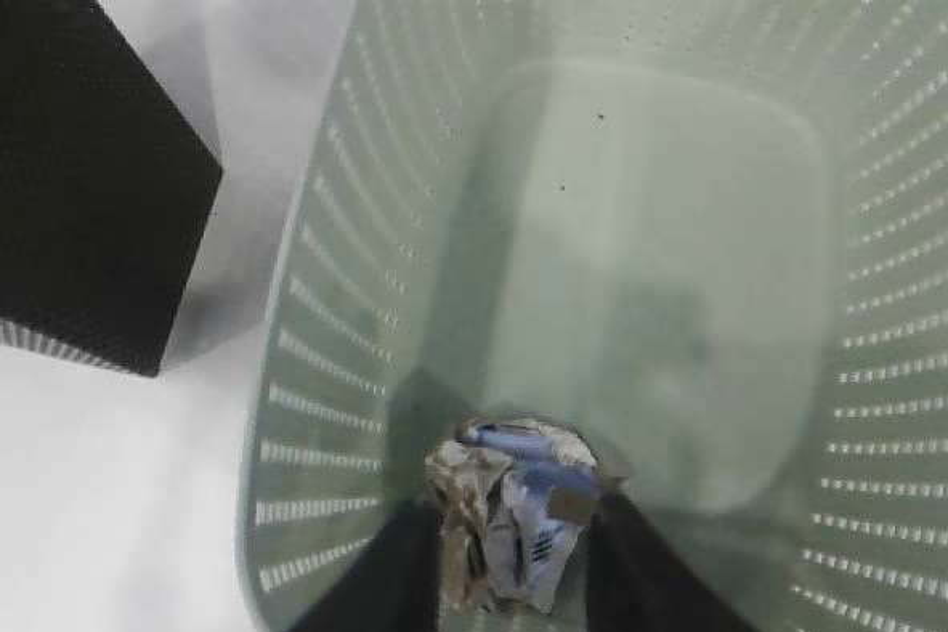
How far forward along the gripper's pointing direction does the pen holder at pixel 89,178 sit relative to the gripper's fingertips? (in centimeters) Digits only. 8.3
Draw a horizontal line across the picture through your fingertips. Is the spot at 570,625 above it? no
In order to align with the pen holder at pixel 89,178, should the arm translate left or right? left
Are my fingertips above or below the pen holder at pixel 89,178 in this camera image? below
